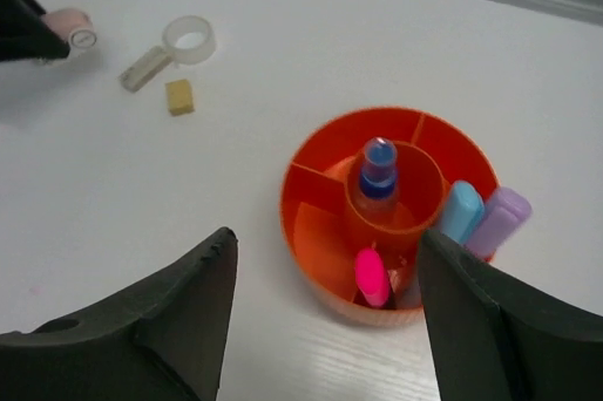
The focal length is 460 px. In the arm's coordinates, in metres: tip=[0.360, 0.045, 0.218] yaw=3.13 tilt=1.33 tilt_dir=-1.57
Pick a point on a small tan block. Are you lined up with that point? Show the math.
Small tan block: pixel (180, 99)
Where the gripper would land if lowered vertically: (338, 341)
Gap right in the picture ≈ -0.148 m
Gap up in the picture ≈ 0.217 m
Picture right, in the arm's axes = (cos(yaw), sin(yaw)) = (cos(3.13), sin(3.13)) = (-1.000, 0.012)
Picture up, in the arm's axes = (-sin(yaw), cos(yaw)) = (-0.012, -1.000)
Move = gap right × picture right + gap up × picture up = -0.148 × (-1.000, 0.012) + 0.217 × (-0.012, -1.000) = (0.145, -0.219) m
Target = tip + move = (0.360, 0.045) + (0.145, -0.219) = (0.505, -0.174) m
Distance to move = √(0.145² + (-0.219)²) = 0.263 m
Lined up (within 0.02 m)? 0.263 ≥ 0.02, so no
